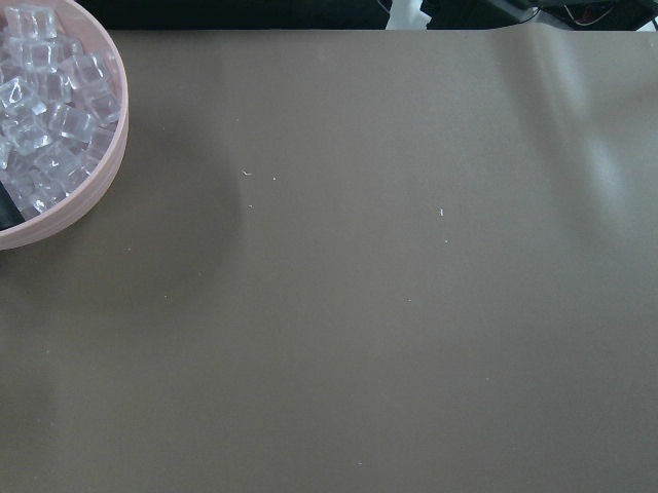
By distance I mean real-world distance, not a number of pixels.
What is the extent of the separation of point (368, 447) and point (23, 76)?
1.238 ft

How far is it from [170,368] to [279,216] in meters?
0.15

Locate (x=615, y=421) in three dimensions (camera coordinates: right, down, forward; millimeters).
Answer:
(249, 151, 415)

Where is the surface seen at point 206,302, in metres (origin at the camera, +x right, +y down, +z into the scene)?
(-0.099, 0.043, 0.385)

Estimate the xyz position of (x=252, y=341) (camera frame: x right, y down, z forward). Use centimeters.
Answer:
(-6.2, 7.4, 38.3)

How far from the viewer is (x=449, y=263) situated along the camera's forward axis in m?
0.43

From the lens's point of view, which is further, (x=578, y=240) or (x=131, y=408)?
(x=578, y=240)

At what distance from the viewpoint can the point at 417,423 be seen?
0.39m

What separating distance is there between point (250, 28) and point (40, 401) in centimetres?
37.1

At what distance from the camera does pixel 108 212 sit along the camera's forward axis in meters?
0.39

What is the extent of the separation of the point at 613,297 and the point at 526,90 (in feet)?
0.74

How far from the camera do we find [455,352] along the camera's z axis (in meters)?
0.41

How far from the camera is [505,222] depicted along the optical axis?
452 millimetres

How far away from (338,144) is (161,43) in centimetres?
18.9

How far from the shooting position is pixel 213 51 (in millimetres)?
451

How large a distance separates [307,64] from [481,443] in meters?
0.38

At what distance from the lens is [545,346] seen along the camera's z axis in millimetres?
424

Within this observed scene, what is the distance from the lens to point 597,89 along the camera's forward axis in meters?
0.52

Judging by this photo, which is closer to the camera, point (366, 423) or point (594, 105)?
point (366, 423)

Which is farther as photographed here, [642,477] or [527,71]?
[527,71]

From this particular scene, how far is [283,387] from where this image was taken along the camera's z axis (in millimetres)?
377

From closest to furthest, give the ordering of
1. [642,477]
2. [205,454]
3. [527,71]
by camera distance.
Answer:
1. [205,454]
2. [642,477]
3. [527,71]

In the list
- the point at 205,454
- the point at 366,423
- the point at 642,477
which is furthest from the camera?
the point at 642,477
